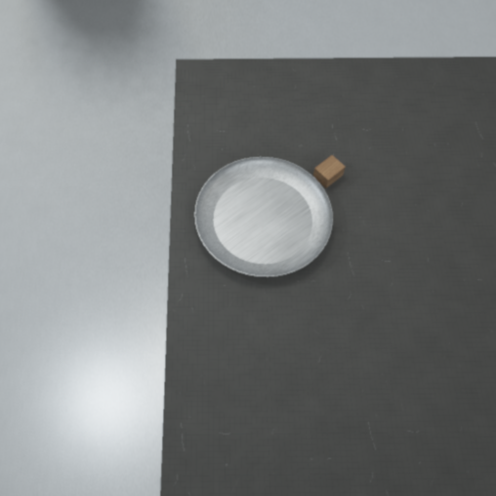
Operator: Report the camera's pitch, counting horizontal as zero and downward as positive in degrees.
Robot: 63
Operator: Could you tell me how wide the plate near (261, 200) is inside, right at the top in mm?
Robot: 251
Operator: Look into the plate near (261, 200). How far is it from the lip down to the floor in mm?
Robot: 21
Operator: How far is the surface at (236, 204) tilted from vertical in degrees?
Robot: 90
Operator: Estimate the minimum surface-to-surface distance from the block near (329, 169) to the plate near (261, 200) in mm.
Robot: 13
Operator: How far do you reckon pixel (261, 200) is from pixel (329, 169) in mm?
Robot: 143
